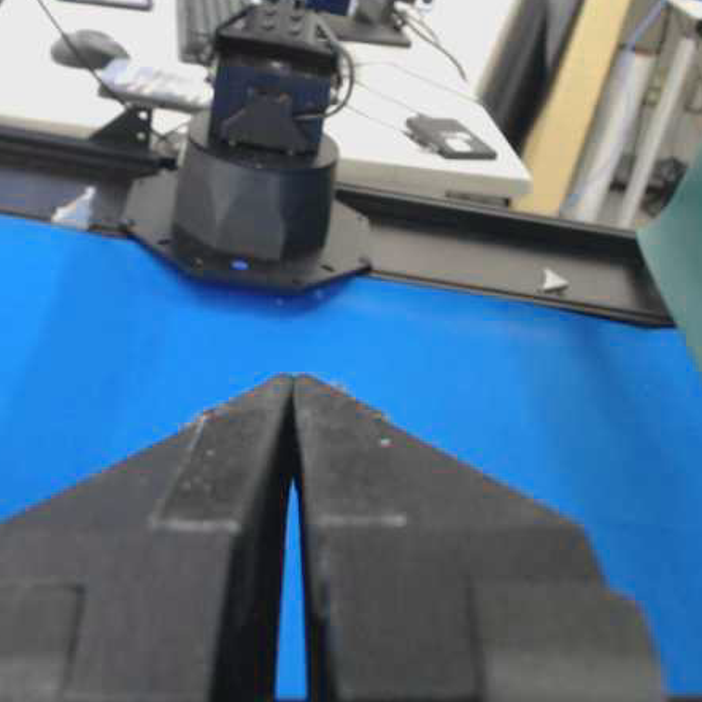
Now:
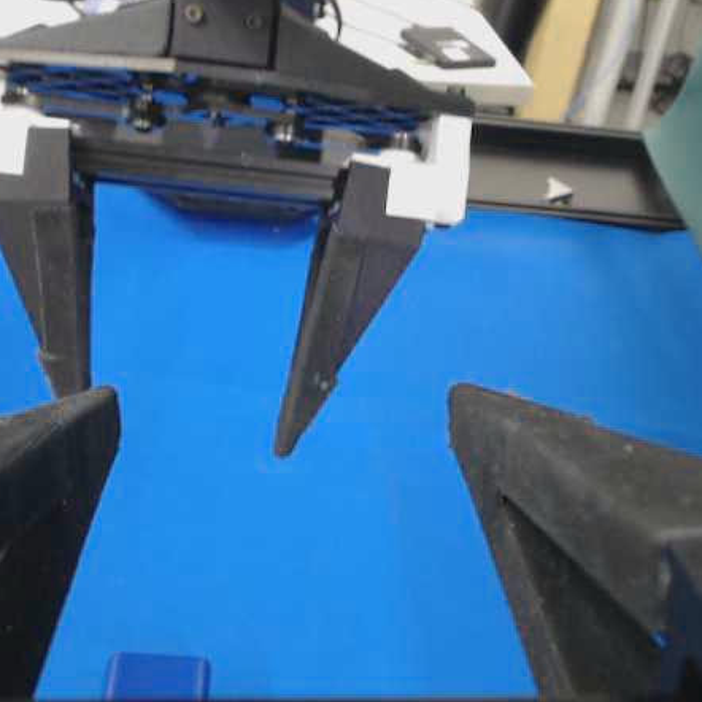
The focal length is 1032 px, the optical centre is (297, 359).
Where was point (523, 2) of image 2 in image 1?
[523, 99]
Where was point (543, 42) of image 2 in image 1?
[542, 138]
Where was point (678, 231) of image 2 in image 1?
[668, 328]
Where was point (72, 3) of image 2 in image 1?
[92, 72]
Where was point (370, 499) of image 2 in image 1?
hidden
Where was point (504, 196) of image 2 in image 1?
[501, 283]
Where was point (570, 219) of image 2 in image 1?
[563, 310]
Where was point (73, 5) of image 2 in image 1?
[93, 73]
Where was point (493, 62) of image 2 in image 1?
[493, 155]
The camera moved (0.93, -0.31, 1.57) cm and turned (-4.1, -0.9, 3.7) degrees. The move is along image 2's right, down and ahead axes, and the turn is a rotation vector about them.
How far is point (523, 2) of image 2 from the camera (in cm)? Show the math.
In image 1: (523, 99)
Lens distortion: small
Without the rotation = (523, 99) rotated by (4.1, 0.9, -3.7) degrees = (525, 3)
Shift in x = 525 - 523 = 2 px, too small to triangulate
Estimated depth: about 232.8 cm
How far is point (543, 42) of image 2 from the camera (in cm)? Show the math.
In image 1: (542, 138)
Lens distortion: small
Without the rotation = (542, 138) rotated by (4.1, 0.9, -3.7) degrees = (546, 42)
Shift in x = 546 - 543 = 3 px, too small to triangulate
Estimated depth: about 236.0 cm
